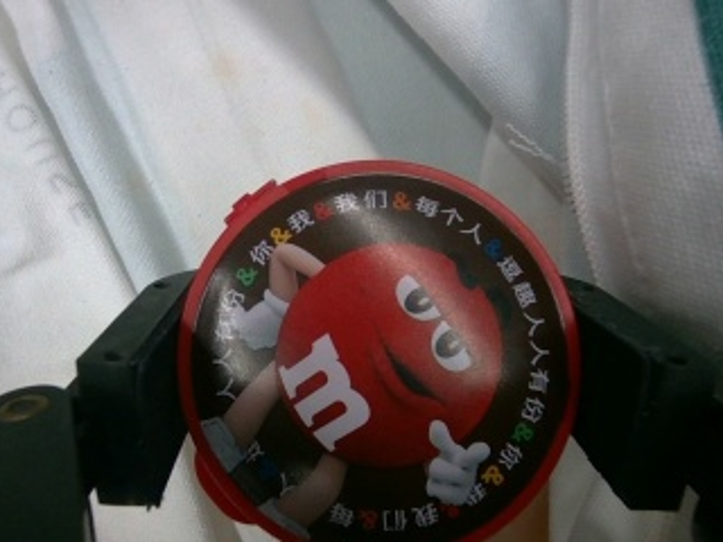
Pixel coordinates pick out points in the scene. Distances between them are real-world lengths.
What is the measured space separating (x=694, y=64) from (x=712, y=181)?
0.060ft

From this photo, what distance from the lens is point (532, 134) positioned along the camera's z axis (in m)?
0.11

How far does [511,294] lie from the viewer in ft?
0.23

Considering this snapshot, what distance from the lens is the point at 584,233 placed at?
0.309 feet

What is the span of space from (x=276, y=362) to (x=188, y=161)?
0.11 m

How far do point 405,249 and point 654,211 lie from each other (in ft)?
0.15

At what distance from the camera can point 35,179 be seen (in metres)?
0.13

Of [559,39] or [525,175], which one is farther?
[525,175]

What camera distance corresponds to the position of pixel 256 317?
0.07 m

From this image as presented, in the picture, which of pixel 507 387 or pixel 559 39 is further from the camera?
pixel 559 39

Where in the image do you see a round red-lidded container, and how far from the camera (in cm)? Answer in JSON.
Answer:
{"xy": [380, 353], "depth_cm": 6.7}

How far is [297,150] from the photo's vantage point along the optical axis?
0.505 ft

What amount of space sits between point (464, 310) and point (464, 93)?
0.358 feet

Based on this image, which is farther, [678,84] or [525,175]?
[525,175]

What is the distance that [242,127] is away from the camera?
154mm

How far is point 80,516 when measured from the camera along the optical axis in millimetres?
45

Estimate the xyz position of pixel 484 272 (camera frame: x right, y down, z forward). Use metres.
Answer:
(0.017, 0.000, 0.070)

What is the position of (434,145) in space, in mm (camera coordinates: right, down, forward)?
(23, -39, 156)
